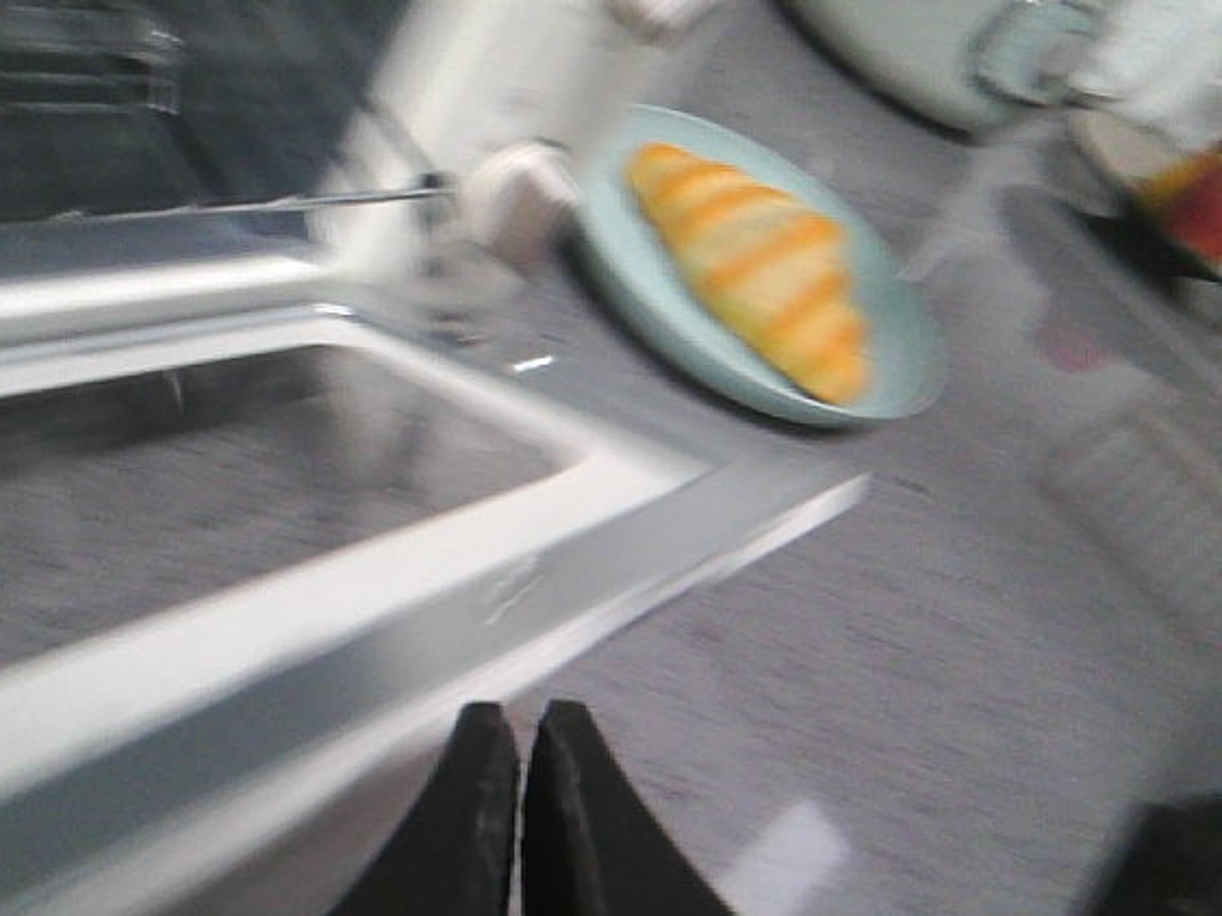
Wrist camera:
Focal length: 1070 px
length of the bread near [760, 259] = 13 cm
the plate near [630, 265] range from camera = 45 cm
